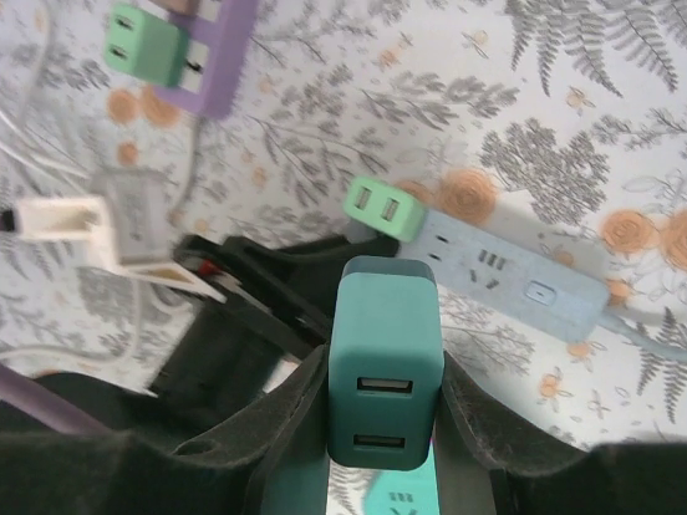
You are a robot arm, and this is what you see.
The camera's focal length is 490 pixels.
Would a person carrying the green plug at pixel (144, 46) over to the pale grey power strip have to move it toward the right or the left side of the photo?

right

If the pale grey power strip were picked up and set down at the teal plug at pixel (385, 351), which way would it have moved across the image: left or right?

left

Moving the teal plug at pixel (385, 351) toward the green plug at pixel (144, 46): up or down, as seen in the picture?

up

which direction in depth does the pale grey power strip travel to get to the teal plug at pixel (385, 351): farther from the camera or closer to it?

closer

